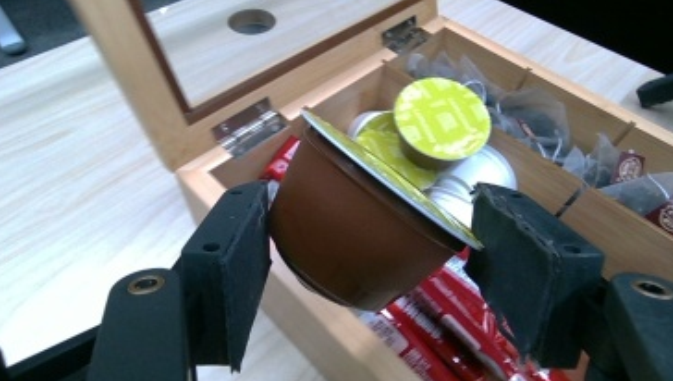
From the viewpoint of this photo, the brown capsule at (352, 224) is 82 mm away.
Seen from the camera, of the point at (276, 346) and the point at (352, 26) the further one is the point at (352, 26).
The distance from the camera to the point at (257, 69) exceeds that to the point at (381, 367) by 72 mm.
